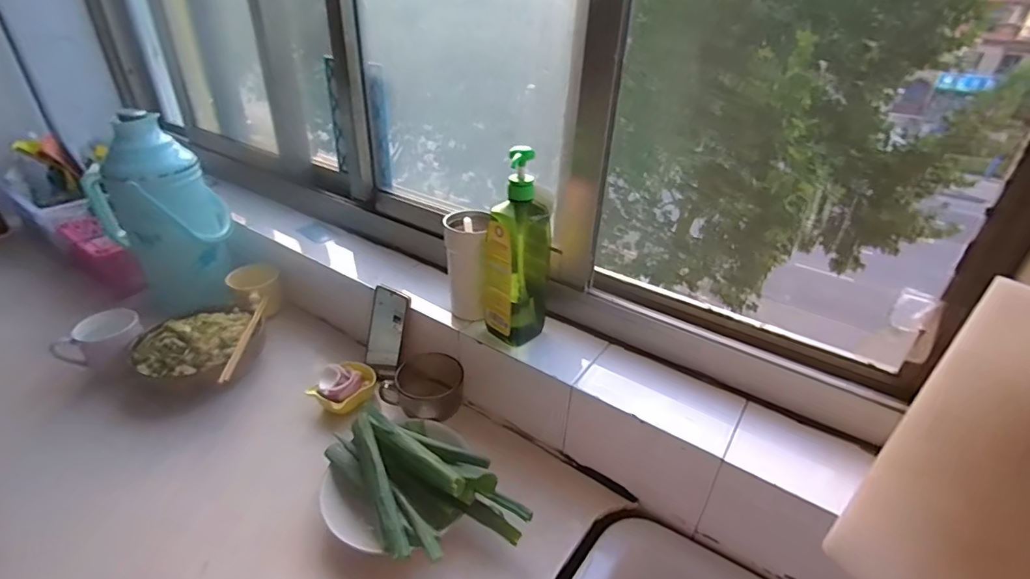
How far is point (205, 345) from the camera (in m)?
0.780
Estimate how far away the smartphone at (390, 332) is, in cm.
81.5
